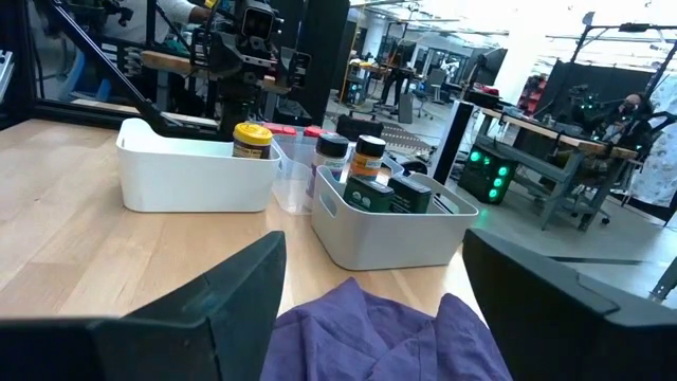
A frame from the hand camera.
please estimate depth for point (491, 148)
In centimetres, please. approx. 424.7 centimetres
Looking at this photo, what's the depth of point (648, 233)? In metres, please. approx. 4.612 metres
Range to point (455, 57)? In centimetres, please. approx. 506.7 centimetres
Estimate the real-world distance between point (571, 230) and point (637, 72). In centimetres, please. approx. 192.0 centimetres
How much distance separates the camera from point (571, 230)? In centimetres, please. approx. 404.0 centimetres
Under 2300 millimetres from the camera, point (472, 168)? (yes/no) no
